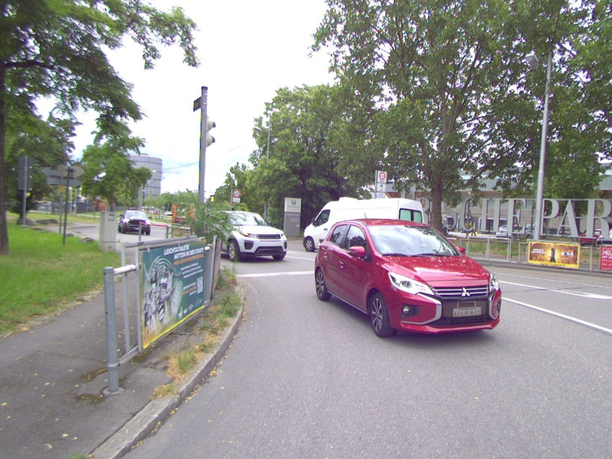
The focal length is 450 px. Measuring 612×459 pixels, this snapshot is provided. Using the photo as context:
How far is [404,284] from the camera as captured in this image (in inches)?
214

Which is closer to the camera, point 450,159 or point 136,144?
point 450,159

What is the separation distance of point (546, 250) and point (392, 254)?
13706 mm

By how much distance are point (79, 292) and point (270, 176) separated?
28.8m

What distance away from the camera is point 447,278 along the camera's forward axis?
5.31 m

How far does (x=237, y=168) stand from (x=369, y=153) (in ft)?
85.4

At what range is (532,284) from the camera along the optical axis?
10.2 m

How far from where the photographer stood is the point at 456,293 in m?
5.21

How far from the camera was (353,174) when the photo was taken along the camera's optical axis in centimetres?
2579

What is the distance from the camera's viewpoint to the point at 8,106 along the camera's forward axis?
10.6 meters

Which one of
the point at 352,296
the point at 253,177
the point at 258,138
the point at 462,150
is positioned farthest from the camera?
the point at 258,138

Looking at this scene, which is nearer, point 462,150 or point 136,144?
point 462,150

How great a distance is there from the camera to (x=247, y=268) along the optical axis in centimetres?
1245

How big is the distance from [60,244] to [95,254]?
2272 mm

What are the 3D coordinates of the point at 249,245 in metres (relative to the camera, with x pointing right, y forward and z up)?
(-1.75, 14.12, -0.48)

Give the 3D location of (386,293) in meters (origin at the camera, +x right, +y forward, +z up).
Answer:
(1.01, 5.60, -0.78)

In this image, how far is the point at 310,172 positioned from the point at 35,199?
2619 cm

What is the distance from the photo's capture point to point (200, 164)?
314 inches

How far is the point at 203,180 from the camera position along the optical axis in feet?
26.3

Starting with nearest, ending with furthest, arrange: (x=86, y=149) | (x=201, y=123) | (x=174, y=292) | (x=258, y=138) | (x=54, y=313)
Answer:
1. (x=174, y=292)
2. (x=54, y=313)
3. (x=201, y=123)
4. (x=258, y=138)
5. (x=86, y=149)

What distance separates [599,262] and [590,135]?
7.00m

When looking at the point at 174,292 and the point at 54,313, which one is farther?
the point at 54,313

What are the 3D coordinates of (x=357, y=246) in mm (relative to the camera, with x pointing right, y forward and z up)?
(722, 6238, -224)
